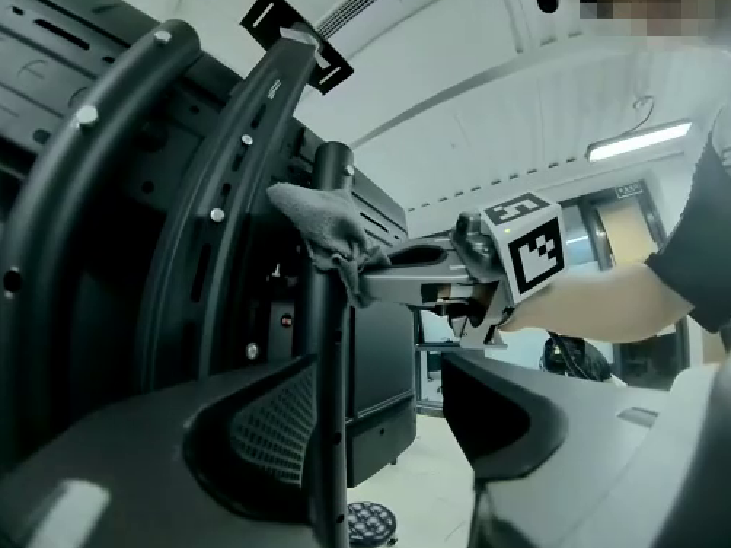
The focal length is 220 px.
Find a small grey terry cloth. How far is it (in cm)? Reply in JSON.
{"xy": [328, 222], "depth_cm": 17.7}
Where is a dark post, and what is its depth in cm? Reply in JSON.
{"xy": [321, 295], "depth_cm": 19.2}
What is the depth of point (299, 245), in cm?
23.1
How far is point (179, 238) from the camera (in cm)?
13.3
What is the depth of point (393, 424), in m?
0.387
